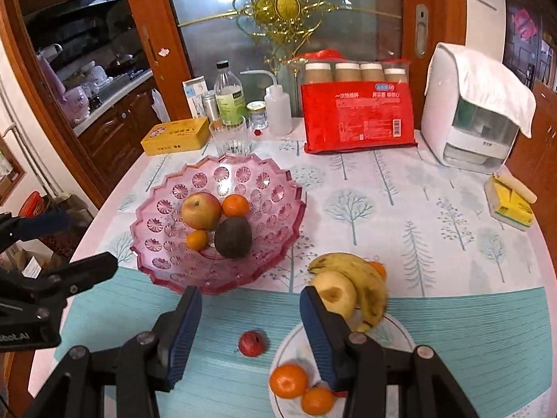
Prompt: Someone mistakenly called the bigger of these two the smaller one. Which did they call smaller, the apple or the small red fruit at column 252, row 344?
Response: the apple

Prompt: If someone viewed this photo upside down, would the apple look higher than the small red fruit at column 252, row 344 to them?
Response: no

